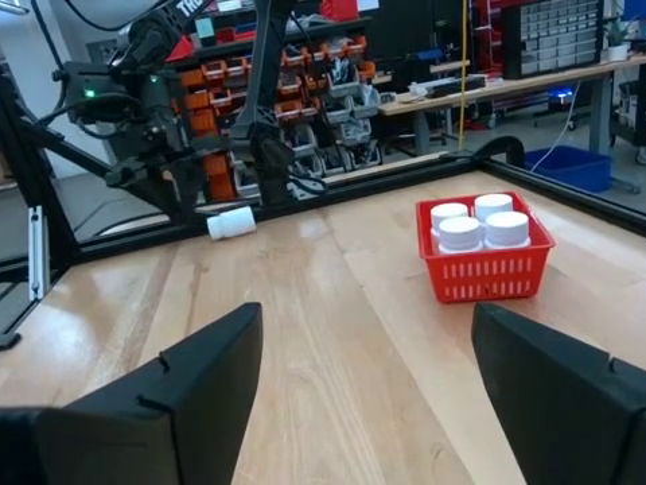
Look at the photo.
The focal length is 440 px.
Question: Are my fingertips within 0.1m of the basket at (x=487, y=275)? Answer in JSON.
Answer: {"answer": false}

